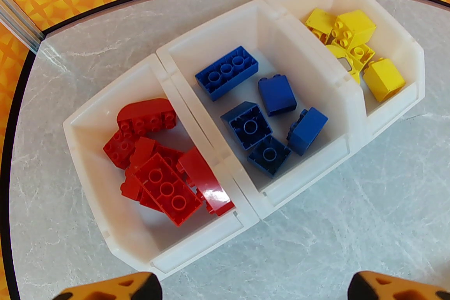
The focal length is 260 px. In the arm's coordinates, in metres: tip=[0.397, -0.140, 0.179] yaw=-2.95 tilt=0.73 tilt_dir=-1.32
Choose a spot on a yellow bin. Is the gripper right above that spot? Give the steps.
Yellow bin: at (418, 58)
Going straight down, the gripper lands at: (244, 241)
Offset right in the image ~ 0.194 m
Offset up in the image ~ 0.178 m
Image right, in the arm's axes = (cos(yaw), sin(yaw)) = (cos(-2.95), sin(-2.95)) = (-0.982, -0.190)
Image up, in the arm's axes = (-sin(yaw), cos(yaw)) = (0.190, -0.982)
Move = offset right * image right + offset up * image up = 0.194 * (-0.982, -0.190) + 0.178 * (0.190, -0.982) = (-0.157, -0.212) m
New position = tip + move = (0.397, -0.140) + (-0.157, -0.212) = (0.240, -0.352) m
Length of the move = sqrt((-0.157)**2 + (-0.212)**2) = 0.264 m
Lined up (within 0.02 m)? 0.264 >= 0.02, so no
